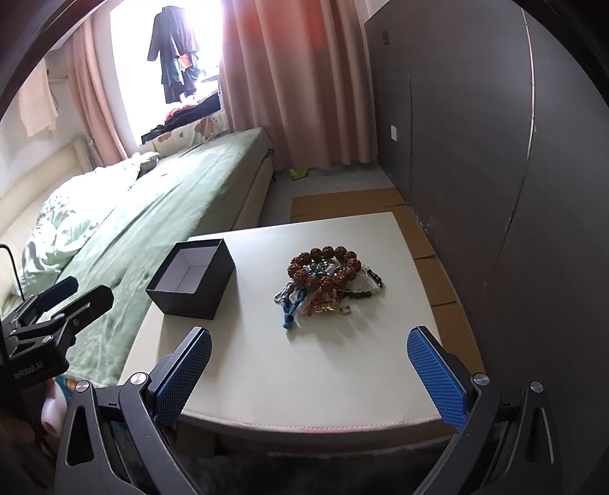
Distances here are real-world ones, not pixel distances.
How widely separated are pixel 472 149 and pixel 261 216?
1.160 metres

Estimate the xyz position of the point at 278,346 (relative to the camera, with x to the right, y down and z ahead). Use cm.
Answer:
(-3.5, 10.1, 26.7)

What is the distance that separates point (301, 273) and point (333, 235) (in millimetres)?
141

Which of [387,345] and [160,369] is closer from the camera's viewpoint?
[160,369]

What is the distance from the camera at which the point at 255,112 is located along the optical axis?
141.1 centimetres

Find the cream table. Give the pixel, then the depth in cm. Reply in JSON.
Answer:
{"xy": [305, 362], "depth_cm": 24.7}

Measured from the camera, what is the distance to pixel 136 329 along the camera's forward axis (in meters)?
0.311

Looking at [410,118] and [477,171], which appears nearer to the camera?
[477,171]

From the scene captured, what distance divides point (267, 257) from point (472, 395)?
14.32 inches

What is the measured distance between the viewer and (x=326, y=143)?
1522mm

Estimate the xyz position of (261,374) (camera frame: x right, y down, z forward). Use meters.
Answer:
(-0.052, 0.126, 0.241)

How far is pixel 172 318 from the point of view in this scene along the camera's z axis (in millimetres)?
319

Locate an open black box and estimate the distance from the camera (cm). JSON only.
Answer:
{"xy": [192, 278], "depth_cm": 38.0}

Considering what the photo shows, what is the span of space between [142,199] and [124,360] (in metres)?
0.863

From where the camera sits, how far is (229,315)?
0.313m

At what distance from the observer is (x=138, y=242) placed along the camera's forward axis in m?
0.533

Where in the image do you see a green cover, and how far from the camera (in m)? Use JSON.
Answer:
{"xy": [164, 213], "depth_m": 0.644}

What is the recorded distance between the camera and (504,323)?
45.7 centimetres

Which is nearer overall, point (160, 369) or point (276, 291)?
point (160, 369)

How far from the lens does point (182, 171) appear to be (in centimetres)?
100.0
